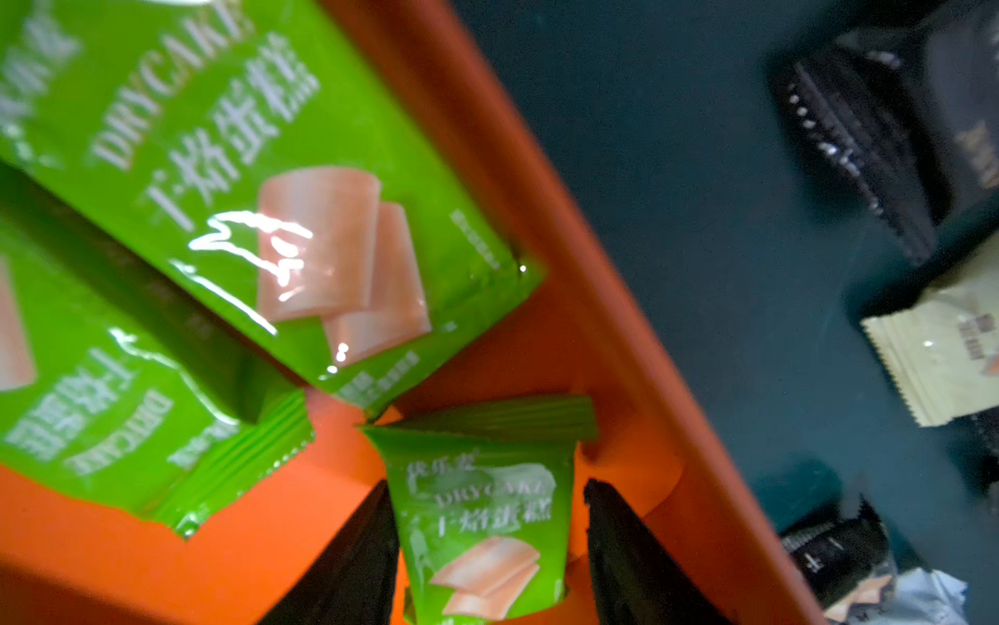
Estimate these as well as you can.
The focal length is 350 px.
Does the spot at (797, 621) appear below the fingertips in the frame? yes
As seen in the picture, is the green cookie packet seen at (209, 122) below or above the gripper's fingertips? above
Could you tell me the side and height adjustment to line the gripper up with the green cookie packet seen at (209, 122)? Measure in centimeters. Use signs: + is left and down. 3.8, -8.7
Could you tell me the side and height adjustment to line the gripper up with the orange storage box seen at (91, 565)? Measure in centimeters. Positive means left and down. 11.4, 1.8
